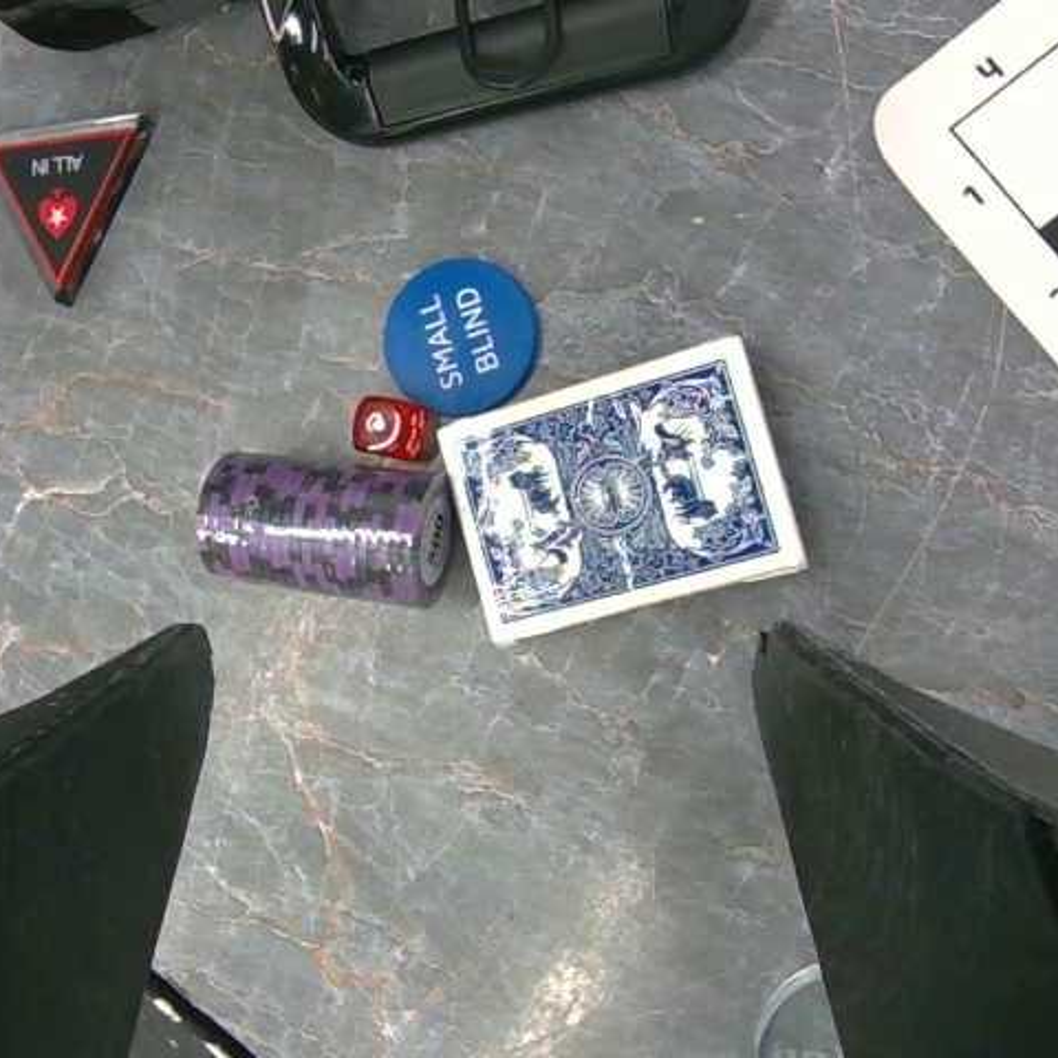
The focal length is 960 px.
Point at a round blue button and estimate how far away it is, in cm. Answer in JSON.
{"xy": [459, 320], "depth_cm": 29.3}
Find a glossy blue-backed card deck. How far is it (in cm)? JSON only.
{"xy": [616, 479], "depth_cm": 26.6}
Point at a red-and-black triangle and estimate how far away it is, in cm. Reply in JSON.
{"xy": [65, 166], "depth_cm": 32.2}
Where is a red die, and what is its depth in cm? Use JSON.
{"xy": [389, 419], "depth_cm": 28.4}
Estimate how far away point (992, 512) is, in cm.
26.1
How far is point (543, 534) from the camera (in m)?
0.271
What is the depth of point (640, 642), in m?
0.283
